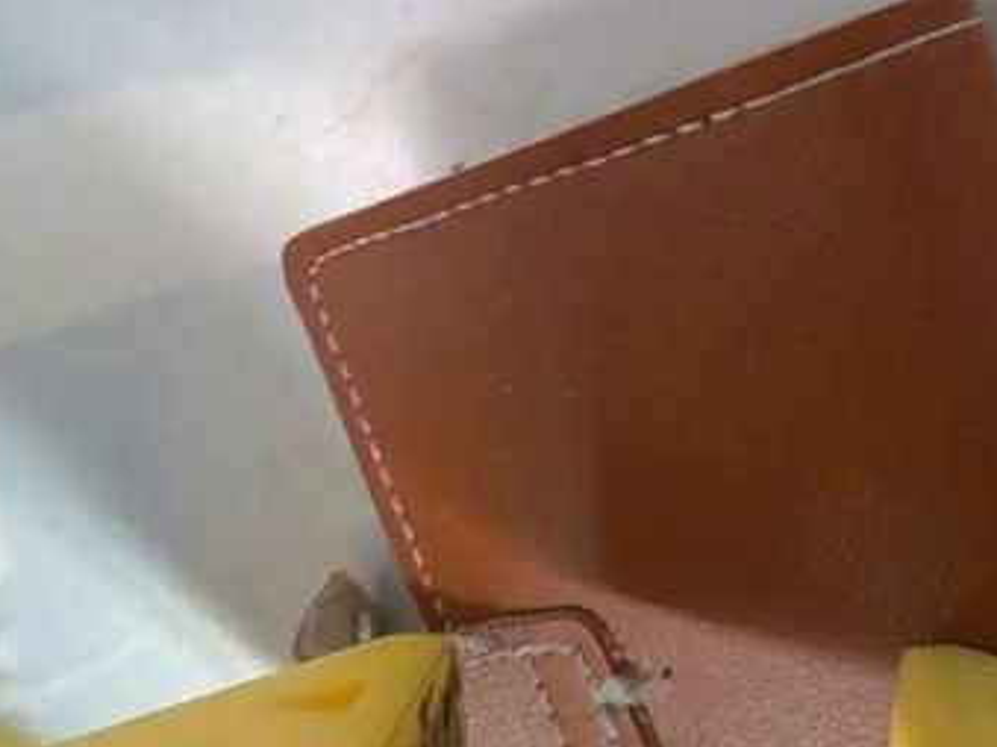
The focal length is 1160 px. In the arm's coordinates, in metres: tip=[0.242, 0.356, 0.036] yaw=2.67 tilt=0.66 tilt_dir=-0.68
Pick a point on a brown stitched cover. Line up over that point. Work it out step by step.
Brown stitched cover: at (724, 369)
Spot straight below the gripper: (740, 646)
Offset right in the picture ≈ -0.003 m
Offset up in the picture ≈ 0.025 m
Picture right, in the arm's axes = (cos(yaw), sin(yaw)) = (cos(2.67), sin(2.67)) = (-0.891, 0.454)
Picture up, in the arm's axes = (-sin(yaw), cos(yaw)) = (-0.454, -0.891)
Move = offset right · picture right + offset up · picture up = -0.003 · (-0.891, 0.454) + 0.025 · (-0.454, -0.891) = (-0.009, -0.024) m
New position = tip + move = (0.242, 0.356) + (-0.009, -0.024) = (0.233, 0.332) m
Distance to move = √((-0.009)² + (-0.024)²) = 0.026 m
Already lined up (within 0.02 m)? 0.026 ≥ 0.02, so no
